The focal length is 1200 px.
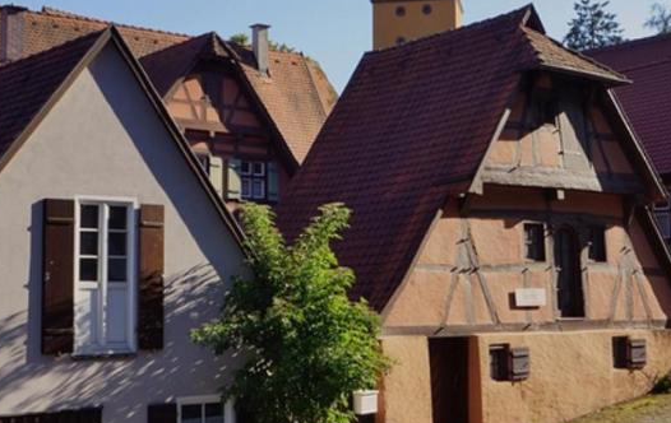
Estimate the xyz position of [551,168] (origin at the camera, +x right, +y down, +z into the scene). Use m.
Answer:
(4.08, -0.81, 22.61)

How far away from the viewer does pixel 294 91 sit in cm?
3828

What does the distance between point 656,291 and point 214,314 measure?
12217 mm

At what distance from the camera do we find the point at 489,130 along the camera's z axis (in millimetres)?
21175

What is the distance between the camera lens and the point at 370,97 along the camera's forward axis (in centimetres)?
2561

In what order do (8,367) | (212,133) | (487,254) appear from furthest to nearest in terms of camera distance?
(212,133) > (487,254) > (8,367)

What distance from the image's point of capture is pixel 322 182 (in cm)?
2419

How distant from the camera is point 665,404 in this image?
74.8 ft

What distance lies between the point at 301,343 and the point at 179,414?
1765 millimetres

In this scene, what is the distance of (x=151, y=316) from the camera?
585 inches

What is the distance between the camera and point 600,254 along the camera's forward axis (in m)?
23.8

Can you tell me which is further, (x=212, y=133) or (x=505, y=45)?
(x=212, y=133)

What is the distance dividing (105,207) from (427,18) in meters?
42.9

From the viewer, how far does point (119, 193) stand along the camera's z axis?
14817mm

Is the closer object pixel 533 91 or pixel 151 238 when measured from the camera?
pixel 151 238

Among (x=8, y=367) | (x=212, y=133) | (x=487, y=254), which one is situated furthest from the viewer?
(x=212, y=133)

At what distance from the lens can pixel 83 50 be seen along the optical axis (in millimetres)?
14768

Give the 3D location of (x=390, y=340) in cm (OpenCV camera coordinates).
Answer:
(88, 205, 1899)

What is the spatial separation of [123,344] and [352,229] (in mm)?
7777

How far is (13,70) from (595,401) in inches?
491

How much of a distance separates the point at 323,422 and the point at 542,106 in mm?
9730

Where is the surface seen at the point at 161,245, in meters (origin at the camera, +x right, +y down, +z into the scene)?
(-2.17, 0.42, 15.01)

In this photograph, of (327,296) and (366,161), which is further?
(366,161)
